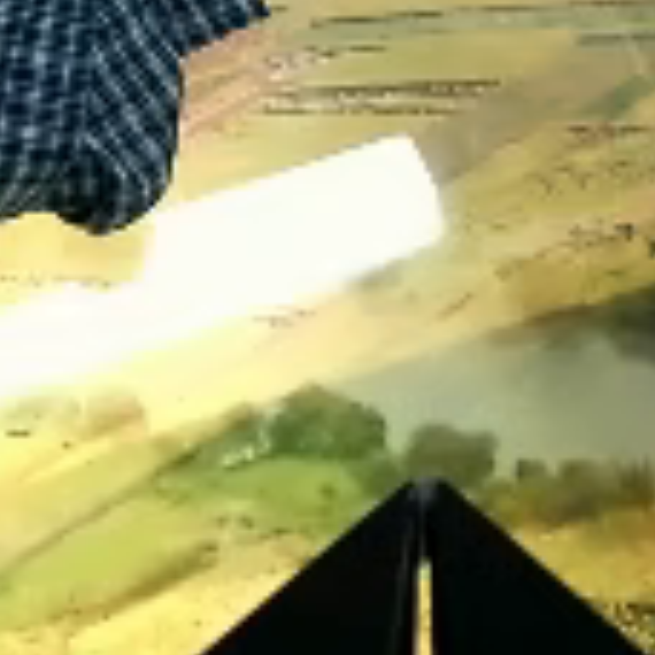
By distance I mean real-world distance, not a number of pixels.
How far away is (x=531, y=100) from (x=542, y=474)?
17.7cm

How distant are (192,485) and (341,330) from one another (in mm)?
91

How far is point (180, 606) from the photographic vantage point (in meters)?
0.508

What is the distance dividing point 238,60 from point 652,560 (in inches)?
10.85

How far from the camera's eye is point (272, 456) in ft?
1.766

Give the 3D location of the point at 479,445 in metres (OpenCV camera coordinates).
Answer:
(0.062, 0.048, 0.563)

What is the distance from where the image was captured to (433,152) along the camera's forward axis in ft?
1.994

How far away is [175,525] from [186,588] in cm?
2.4

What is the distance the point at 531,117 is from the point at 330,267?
0.418ft

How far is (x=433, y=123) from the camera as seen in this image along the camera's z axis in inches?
24.15

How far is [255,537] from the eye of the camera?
0.525 metres

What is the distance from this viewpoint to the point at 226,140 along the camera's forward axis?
58.2 centimetres

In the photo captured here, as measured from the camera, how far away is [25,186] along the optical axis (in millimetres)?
522

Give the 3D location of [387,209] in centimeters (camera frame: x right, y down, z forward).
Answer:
(2.6, -5.1, 59.2)

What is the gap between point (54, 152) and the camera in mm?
518

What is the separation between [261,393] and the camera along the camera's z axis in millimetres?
547

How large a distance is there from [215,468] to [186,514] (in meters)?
0.021

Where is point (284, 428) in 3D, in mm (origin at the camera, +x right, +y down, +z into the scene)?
(-17, 40, 544)
